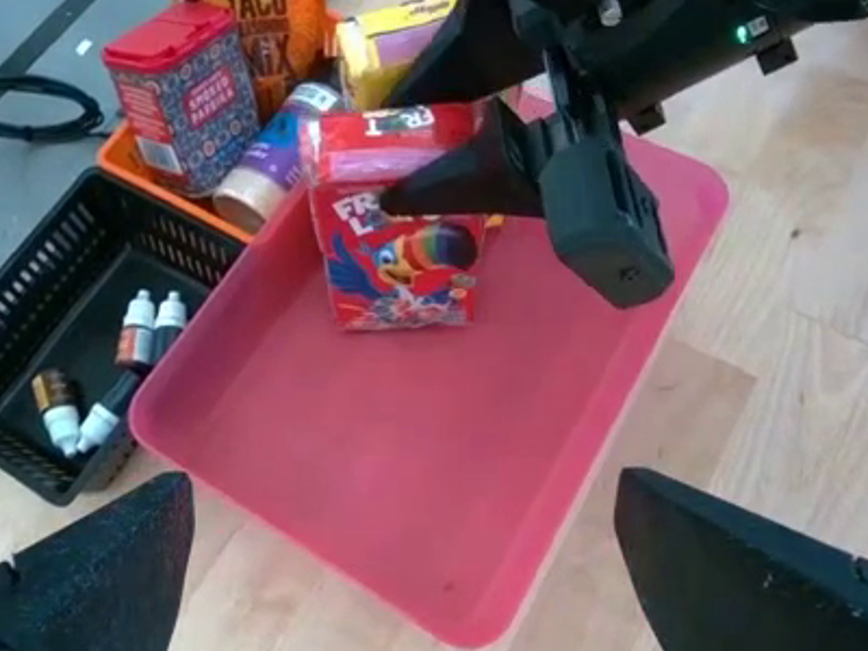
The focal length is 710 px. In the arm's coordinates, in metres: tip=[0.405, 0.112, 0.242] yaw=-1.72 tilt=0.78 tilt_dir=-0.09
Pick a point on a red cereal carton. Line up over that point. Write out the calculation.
Red cereal carton: pixel (402, 259)
Going straight down, the gripper lands at: (384, 629)
Gap right in the image ≈ 0.012 m
Gap up in the image ≈ 0.150 m
Image right, in the arm's axes = (cos(yaw), sin(yaw)) = (cos(-1.72), sin(-1.72)) = (-0.149, -0.989)
Image up, in the arm's axes = (-sin(yaw), cos(yaw)) = (0.989, -0.149)
Move = gap right * image right + gap up * image up = 0.012 * (-0.149, -0.989) + 0.150 * (0.989, -0.149) = (0.147, -0.034) m
Goal = tip + move = (0.405, 0.112) + (0.147, -0.034) = (0.552, 0.078) m
Distance to move = sqrt(0.147^2 + (-0.034)^2) = 0.151 m
Lined up to begin with (within 0.02 m)? 0.151 >= 0.02, so no
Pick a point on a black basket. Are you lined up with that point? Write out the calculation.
Black basket: pixel (113, 244)
Going straight down, the gripper lands at: (384, 629)
Gap right in the image ≈ -0.152 m
Gap up in the image ≈ 0.213 m
Image right, in the arm's axes = (cos(yaw), sin(yaw)) = (cos(-1.72), sin(-1.72)) = (-0.149, -0.989)
Image up, in the arm's axes = (-sin(yaw), cos(yaw)) = (0.989, -0.149)
Move = gap right * image right + gap up * image up = -0.152 * (-0.149, -0.989) + 0.213 * (0.989, -0.149) = (0.233, 0.119) m
Goal = tip + move = (0.405, 0.112) + (0.233, 0.119) = (0.638, 0.231) m
Distance to move = sqrt(0.233^2 + 0.119^2) = 0.262 m
Lined up (within 0.02 m)? 0.262 >= 0.02, so no
